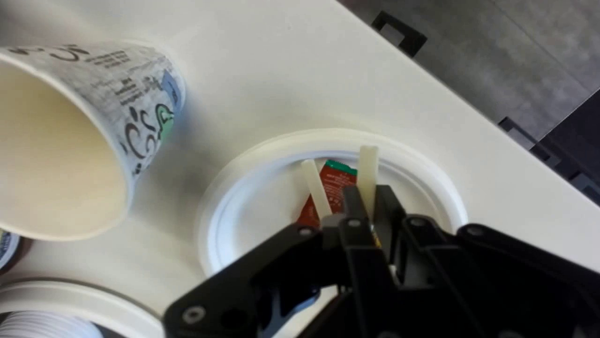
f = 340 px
Prompt: Which object lies further away from the lens, the patterned cup located at (117, 94) or the spot at pixel (112, 23)?
Response: the spot at pixel (112, 23)

Prompt: I want to know how far the spot at pixel (180, 303) is from the camera. No need to be exact. Say it as you would aloud.
Response: three inches

Prompt: How far does the camera sit from the fork located at (368, 169)? No need to be exact. Say it as you would aloud.
Response: seven inches

Prompt: nearer the camera? the spot at pixel (32, 149) or the spot at pixel (581, 114)
Response: the spot at pixel (32, 149)

Prompt: how about the spot at pixel (251, 164), is it farther than 20 inches from the camera
Yes or no?
Response: no

Prompt: Let me know the depth of the spot at pixel (430, 17). No need to be exact. Say it as you would aloud.
Response: thirty-eight inches

